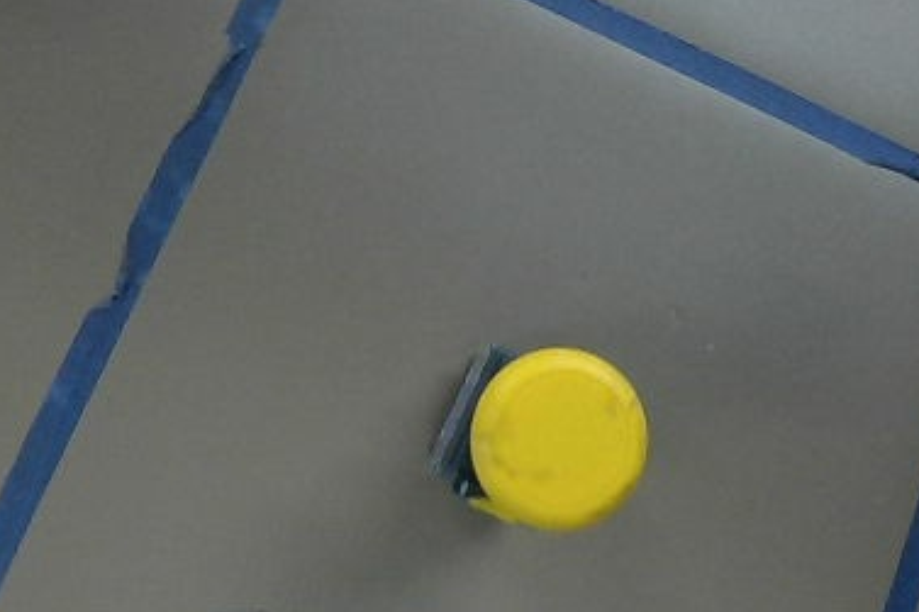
Estimate the yellow button's real width, not how big it looks in the image. -> It's about 1.5in across.
